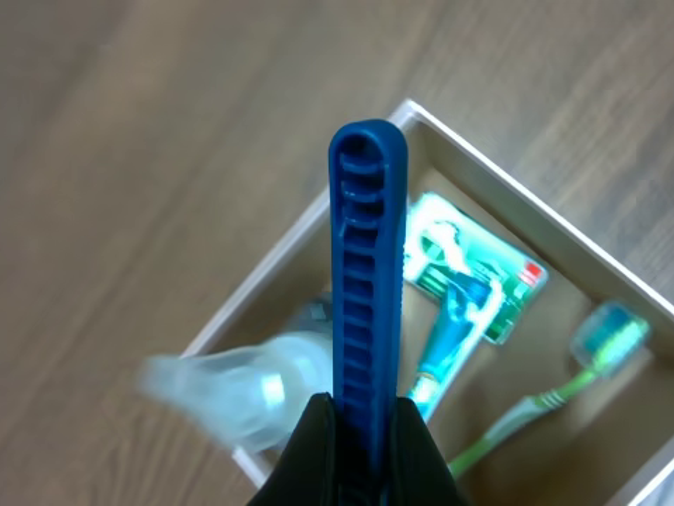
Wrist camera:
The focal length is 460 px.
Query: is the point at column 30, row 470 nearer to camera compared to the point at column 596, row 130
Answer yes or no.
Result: No
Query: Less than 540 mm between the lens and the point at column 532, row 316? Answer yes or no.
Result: Yes
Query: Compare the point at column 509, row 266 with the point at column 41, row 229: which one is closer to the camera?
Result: The point at column 509, row 266
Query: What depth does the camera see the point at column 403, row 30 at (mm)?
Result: 336 mm
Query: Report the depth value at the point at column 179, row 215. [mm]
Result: 377 mm
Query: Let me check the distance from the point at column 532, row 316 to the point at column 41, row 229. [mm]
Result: 415 mm
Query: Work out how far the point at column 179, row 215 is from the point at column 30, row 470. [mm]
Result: 245 mm
